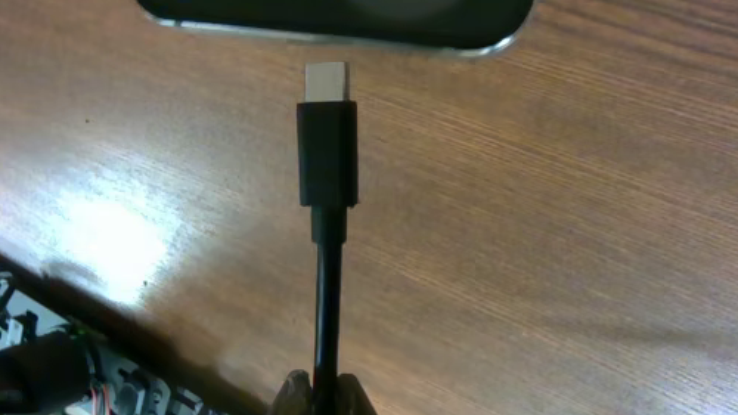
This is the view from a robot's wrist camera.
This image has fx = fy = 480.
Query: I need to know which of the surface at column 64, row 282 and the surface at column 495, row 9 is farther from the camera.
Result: The surface at column 64, row 282.
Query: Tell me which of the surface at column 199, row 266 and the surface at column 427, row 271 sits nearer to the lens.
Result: The surface at column 427, row 271.
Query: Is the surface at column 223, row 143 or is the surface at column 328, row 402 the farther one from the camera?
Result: The surface at column 223, row 143.
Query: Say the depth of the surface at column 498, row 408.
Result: 0.315 metres.
